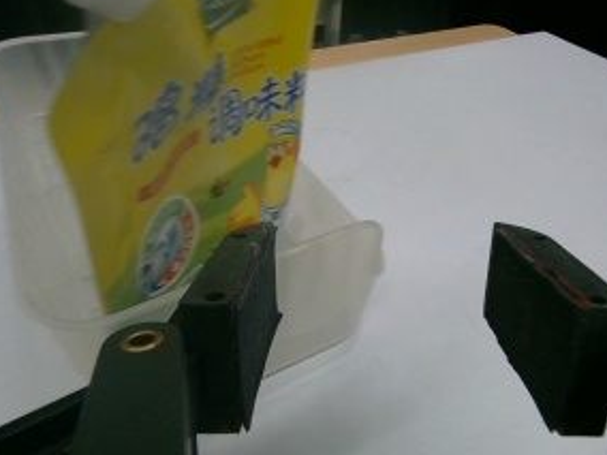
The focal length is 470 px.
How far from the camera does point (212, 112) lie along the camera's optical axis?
6.81 inches

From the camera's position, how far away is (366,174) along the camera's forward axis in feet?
1.19

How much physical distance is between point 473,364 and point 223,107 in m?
0.18

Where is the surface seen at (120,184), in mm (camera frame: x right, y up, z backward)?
(-50, 12, -132)

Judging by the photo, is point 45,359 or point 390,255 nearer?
point 45,359

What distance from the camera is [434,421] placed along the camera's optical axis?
8.42 inches

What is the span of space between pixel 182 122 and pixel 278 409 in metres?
0.14

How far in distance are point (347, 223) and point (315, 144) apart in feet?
0.51

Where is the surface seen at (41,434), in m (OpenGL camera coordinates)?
(-0.036, -0.028, -0.065)

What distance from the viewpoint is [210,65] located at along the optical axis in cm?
15.3

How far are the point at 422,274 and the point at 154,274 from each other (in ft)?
0.56

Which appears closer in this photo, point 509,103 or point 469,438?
point 469,438

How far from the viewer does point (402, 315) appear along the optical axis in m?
0.26

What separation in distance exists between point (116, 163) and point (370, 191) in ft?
0.79

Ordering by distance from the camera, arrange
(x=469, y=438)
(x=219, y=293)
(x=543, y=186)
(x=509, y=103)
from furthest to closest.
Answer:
(x=509, y=103), (x=543, y=186), (x=469, y=438), (x=219, y=293)

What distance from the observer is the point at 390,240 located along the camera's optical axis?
12.04 inches

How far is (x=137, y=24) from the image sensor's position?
0.345 feet

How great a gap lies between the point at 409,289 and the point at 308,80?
286 mm

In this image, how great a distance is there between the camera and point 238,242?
3.77 inches

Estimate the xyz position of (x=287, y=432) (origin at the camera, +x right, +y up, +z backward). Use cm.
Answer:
(-0.7, -9.3, -20.9)

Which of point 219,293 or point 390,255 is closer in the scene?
point 219,293

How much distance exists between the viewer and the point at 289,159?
22.3 cm

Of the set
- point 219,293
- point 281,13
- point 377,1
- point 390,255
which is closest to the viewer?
point 219,293
